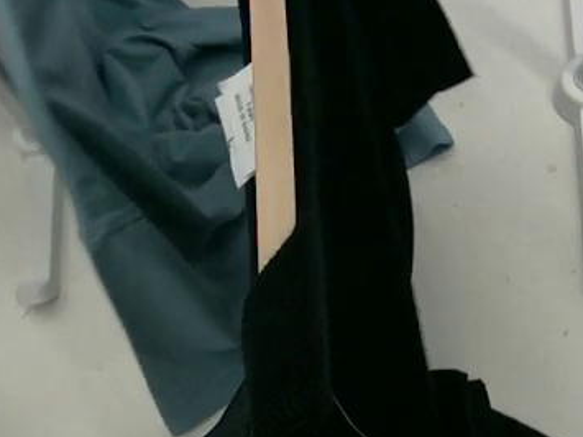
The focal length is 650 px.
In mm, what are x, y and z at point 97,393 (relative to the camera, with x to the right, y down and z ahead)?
(-159, 143, 516)

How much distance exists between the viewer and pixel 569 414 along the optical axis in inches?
17.10

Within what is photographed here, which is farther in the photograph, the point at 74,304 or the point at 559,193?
the point at 74,304

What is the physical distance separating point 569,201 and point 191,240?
298 millimetres

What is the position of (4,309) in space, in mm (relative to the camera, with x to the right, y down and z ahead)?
(-260, 83, 578)

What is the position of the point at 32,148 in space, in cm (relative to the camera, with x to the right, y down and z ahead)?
(-24.9, -6.6, 63.0)

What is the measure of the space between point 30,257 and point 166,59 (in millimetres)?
222

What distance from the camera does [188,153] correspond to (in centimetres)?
54.7

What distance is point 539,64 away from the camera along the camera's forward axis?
586mm

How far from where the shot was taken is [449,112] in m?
0.581

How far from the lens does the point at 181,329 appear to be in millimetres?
424

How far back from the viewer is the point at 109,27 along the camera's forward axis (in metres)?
0.655

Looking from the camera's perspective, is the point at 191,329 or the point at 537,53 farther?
the point at 537,53

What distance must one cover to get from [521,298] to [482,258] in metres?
0.044

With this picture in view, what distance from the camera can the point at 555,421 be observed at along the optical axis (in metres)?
0.434

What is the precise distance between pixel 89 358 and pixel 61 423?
5.7cm

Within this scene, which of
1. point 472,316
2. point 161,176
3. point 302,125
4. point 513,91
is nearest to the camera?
point 302,125

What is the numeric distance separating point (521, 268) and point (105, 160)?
318 mm

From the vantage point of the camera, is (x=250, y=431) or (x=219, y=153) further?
(x=219, y=153)

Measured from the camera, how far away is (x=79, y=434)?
1.647 ft

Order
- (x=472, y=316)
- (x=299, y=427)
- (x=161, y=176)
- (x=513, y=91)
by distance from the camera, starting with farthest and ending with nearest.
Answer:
(x=513, y=91) → (x=472, y=316) → (x=161, y=176) → (x=299, y=427)

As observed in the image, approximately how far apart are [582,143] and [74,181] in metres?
0.387

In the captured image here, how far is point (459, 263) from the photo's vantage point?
508mm
